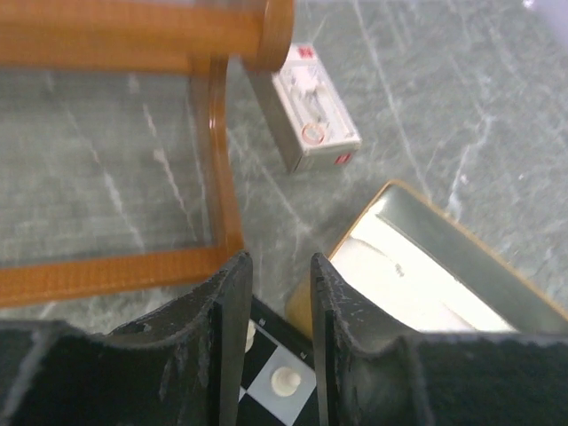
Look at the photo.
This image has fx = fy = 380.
In this photo, does the surface at (555, 201) lie less than 30 cm from the point the shot was taken from?
1) Yes
2) No
Answer: 2
In this photo, does the surface at (341, 291) lie less than 4.2 cm from the point the shot was taken from?
1) Yes
2) No
Answer: 2
In this photo, does the surface at (149, 57) lie less than 10 cm from the point the shot was taken from?
1) No
2) Yes
Answer: 1
In this photo, does the surface at (408, 37) lie less than 20 cm from the point the shot was taken from?
1) No
2) Yes
Answer: 1
In this photo, does the surface at (172, 19) lie less than 9 cm from the point the shot was taken from?
1) Yes
2) No
Answer: 2
